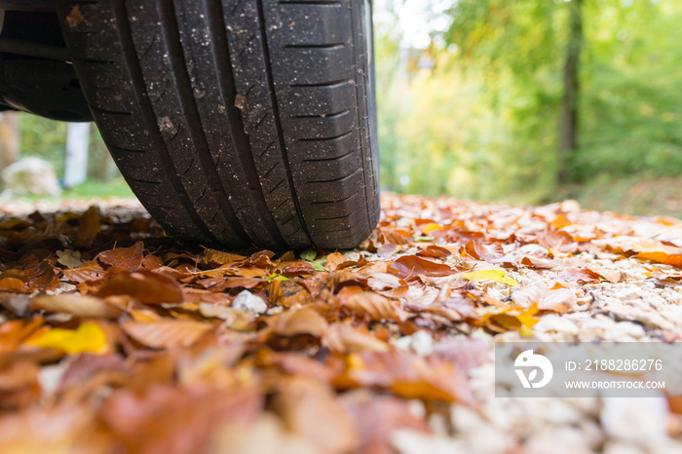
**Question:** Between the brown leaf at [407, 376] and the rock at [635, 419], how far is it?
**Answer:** About 86 mm.

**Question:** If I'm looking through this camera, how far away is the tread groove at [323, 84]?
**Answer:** About 289 mm.

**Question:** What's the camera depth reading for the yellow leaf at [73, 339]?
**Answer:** About 202 mm.

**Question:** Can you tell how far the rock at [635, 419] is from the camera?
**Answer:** About 179 mm.

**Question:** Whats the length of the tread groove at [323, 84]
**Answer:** About 39 mm.

